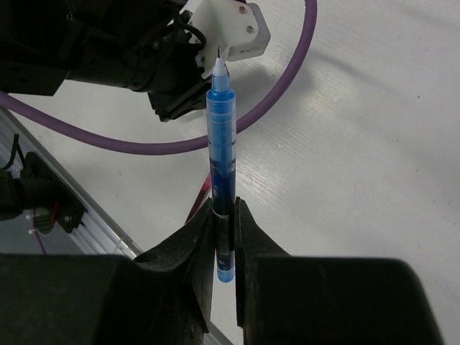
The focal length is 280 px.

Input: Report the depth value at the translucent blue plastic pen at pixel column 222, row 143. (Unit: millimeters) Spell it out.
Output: ninety-six millimetres
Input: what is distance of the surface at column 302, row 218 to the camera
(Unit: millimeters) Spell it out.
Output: three hundred sixty millimetres
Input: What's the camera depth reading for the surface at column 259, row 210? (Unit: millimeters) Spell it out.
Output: three hundred eighty-five millimetres
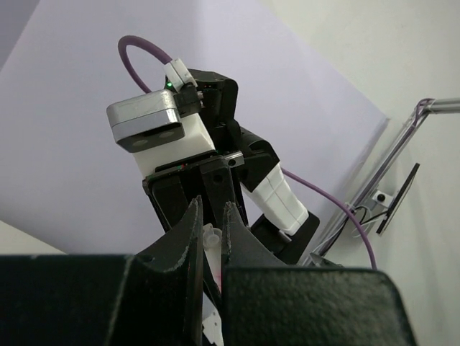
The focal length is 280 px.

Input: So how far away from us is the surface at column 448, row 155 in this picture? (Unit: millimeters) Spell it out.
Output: one thousand thirty-four millimetres
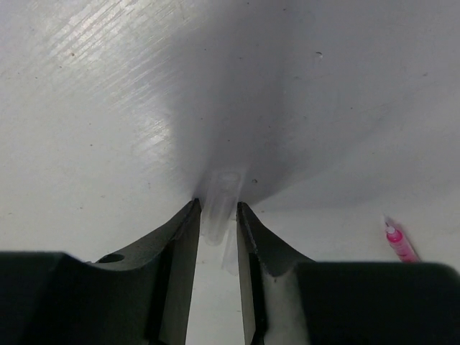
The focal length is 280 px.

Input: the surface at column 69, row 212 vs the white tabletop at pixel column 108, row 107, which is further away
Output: the surface at column 69, row 212
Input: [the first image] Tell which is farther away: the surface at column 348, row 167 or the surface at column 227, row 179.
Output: the surface at column 348, row 167
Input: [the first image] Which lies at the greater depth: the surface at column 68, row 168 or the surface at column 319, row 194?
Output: the surface at column 68, row 168
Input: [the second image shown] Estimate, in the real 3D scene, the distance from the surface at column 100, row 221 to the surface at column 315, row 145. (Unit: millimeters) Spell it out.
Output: six hundred eighty-eight millimetres
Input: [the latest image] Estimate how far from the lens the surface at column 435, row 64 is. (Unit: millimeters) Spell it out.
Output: one hundred four millimetres
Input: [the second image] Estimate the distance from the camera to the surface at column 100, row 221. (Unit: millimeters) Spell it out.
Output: eight hundred seven millimetres
